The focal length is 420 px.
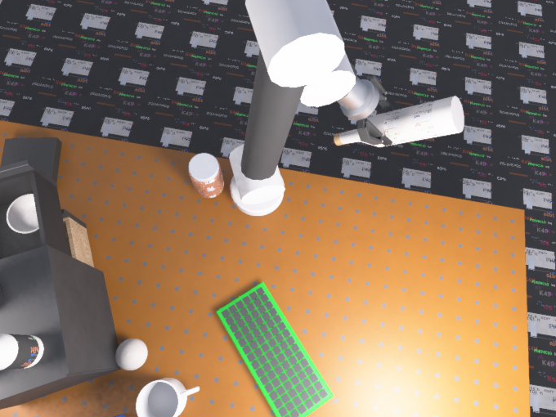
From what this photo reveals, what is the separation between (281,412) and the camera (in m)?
0.936

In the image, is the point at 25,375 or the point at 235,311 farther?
the point at 235,311

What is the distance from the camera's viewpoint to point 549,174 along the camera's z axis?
2201 millimetres

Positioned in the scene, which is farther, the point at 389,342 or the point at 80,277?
the point at 389,342

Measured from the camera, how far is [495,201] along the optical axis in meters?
2.144

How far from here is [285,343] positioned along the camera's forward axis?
3.218 ft

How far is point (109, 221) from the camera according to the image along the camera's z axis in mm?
1075

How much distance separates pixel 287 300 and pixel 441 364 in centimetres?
38.9

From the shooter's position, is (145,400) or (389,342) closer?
(145,400)

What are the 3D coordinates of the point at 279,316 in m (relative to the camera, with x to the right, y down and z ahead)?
(0.003, 0.253, 0.999)

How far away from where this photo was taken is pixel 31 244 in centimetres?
90.3

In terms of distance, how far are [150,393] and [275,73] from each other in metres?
0.763

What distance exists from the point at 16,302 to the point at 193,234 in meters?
0.420

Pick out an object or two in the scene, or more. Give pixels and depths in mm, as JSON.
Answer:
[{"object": "jar", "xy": [206, 175], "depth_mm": 991}, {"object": "bottle", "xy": [414, 123], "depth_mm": 895}]

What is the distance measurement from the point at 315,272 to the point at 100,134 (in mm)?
1614

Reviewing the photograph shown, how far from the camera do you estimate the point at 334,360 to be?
98.9cm

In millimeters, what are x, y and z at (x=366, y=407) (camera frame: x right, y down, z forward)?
(200, 447, 960)

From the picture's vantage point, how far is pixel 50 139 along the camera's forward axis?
1107 millimetres
